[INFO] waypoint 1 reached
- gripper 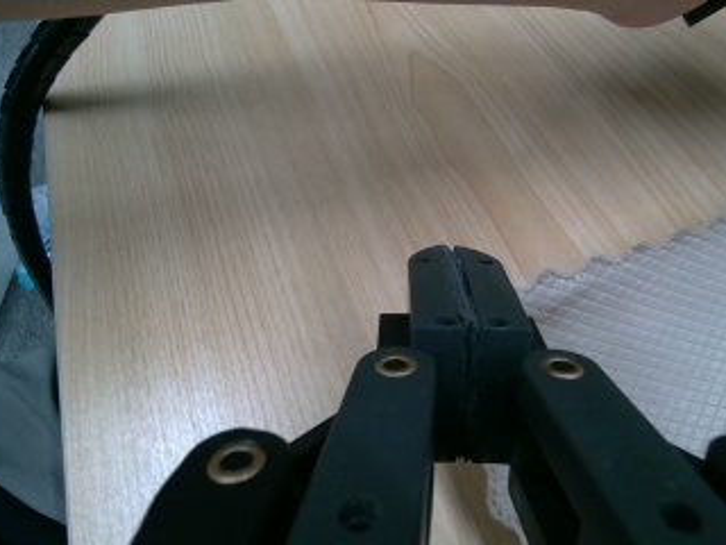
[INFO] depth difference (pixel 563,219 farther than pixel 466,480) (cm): 5.2
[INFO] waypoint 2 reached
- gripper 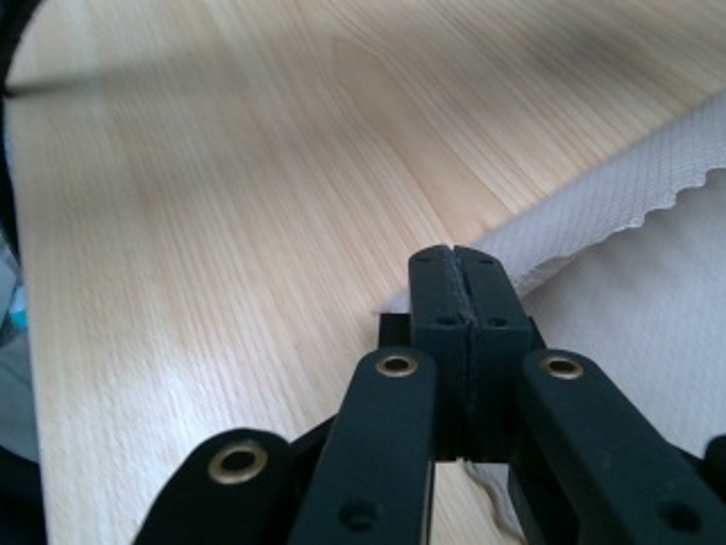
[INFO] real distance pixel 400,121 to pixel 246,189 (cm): 6.7
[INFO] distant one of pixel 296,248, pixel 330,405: pixel 296,248
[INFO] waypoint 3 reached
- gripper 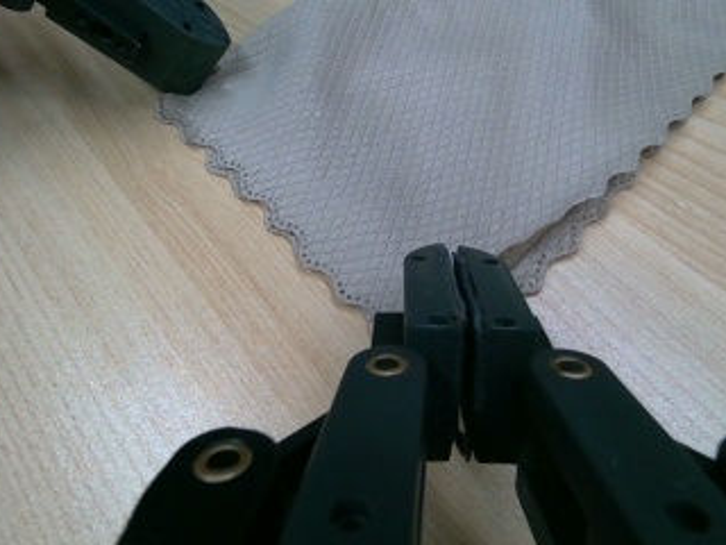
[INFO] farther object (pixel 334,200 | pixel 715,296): pixel 334,200
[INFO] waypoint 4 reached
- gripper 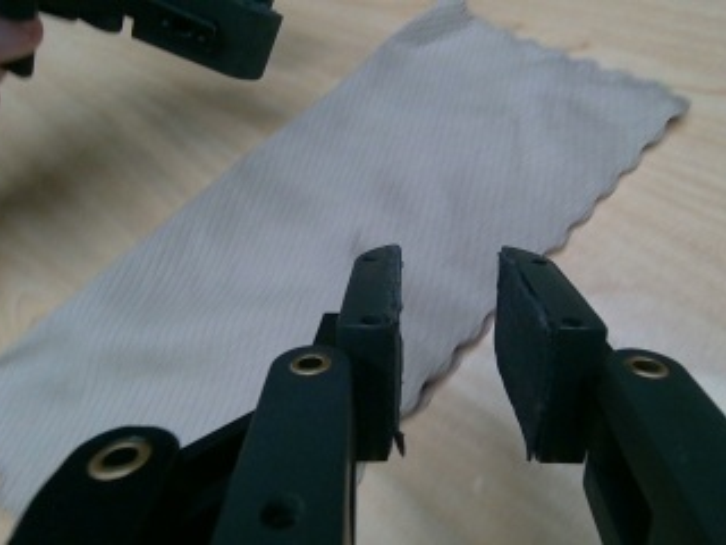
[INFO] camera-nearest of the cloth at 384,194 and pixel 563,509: pixel 563,509
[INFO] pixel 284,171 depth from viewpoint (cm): 20.3
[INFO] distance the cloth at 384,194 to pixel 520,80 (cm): 7.7
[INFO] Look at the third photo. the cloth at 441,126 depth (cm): 14.1
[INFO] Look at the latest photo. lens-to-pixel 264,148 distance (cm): 21.3
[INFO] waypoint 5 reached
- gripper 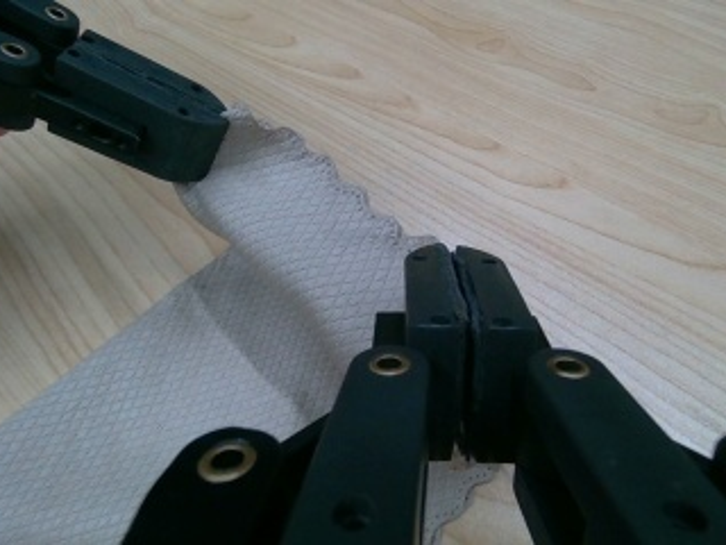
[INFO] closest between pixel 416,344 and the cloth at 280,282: pixel 416,344
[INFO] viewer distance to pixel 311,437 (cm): 6.7
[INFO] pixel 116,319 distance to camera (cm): 18.9
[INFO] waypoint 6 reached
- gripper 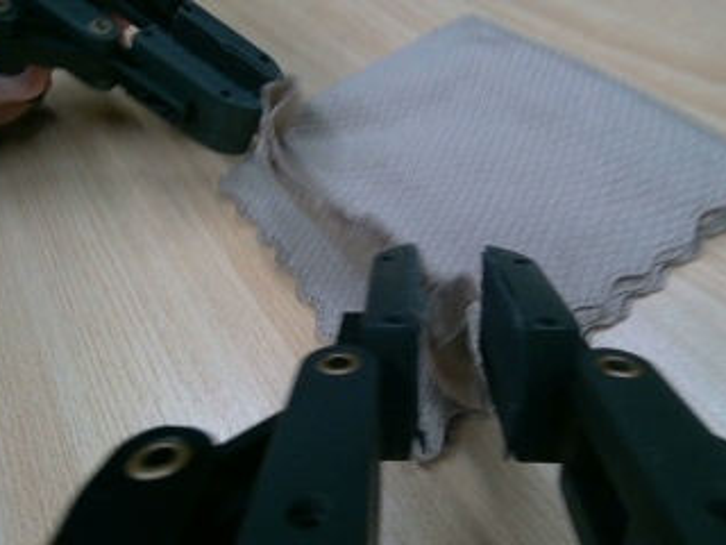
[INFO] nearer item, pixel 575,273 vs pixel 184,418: pixel 575,273
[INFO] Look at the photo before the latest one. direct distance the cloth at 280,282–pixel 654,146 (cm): 16.7
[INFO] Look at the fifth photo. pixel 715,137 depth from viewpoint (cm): 19.1
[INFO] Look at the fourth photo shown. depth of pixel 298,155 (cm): 20.6
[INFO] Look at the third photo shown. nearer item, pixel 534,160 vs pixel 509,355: pixel 509,355
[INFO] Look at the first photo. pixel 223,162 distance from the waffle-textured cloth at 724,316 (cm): 16.7
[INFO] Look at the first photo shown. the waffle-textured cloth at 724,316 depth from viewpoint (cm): 13.8
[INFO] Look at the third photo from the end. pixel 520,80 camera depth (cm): 19.7
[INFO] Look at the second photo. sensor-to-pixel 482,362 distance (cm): 7.6
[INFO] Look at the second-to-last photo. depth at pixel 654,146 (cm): 19.4
